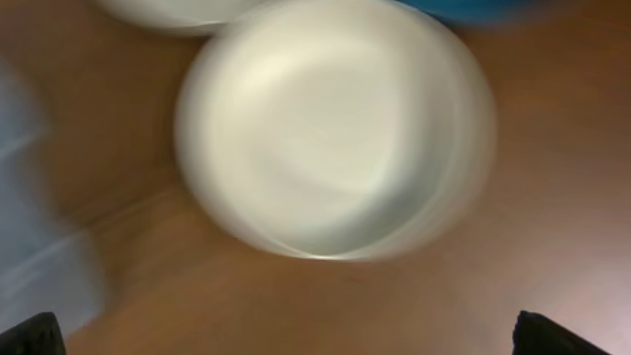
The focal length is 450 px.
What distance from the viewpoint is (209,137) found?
1.170 feet

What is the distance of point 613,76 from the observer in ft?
1.196

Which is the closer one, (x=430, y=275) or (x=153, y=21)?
(x=430, y=275)

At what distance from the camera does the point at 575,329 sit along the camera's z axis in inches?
12.72

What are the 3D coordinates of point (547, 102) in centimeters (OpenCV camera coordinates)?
(18.0, -5.8, 36.3)

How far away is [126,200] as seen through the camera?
1.194 ft

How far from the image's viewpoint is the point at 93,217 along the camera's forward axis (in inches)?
14.26

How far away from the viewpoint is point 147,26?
0.402 m

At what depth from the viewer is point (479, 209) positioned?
0.346 meters

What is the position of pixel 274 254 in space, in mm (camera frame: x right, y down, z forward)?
(-33, 60, 347)

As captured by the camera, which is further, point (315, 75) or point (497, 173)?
point (315, 75)

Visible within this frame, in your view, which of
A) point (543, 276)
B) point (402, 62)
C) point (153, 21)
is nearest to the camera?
point (543, 276)

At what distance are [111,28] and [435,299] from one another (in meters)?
0.367

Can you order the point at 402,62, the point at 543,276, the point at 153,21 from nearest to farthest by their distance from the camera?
1. the point at 543,276
2. the point at 402,62
3. the point at 153,21

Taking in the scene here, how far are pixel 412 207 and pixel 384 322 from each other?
87 millimetres

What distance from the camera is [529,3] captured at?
38.2 centimetres

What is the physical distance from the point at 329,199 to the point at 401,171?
0.060 m

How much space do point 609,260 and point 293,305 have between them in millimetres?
227

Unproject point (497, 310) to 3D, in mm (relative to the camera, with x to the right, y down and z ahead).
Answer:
(128, 94, 329)

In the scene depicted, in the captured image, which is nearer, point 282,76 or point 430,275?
point 430,275

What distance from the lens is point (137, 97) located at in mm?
385

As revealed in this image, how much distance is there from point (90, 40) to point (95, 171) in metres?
0.130

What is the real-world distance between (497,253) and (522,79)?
14.0cm
